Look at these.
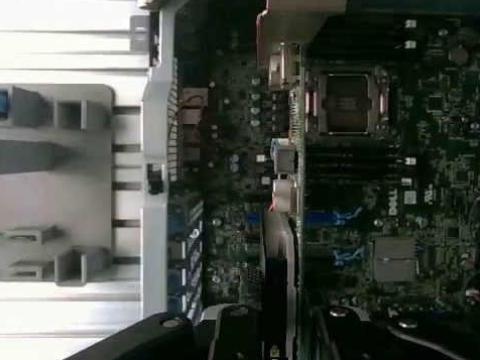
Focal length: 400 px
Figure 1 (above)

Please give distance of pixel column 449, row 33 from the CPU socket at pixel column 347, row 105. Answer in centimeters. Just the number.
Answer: 12.9
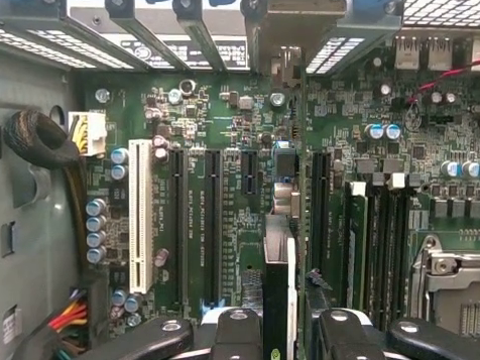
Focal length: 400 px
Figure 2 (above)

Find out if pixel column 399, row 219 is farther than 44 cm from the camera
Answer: No.
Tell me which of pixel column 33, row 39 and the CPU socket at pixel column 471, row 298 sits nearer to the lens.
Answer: pixel column 33, row 39
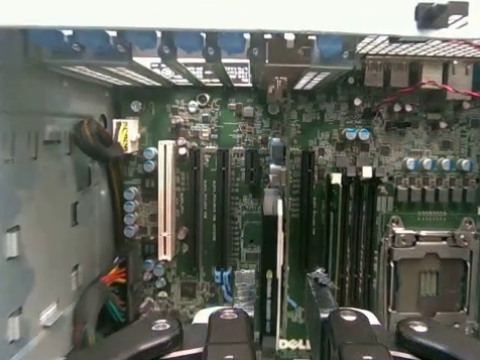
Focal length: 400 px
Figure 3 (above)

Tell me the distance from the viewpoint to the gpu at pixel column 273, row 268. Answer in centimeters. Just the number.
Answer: 22.7
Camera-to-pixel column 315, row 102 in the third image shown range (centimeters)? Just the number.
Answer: 28.6
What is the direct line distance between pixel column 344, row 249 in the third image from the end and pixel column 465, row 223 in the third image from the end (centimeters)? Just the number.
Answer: 12.8
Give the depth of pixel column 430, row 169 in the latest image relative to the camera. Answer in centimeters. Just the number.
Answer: 28.4
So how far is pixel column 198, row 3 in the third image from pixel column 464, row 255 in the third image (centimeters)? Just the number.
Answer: 26.6
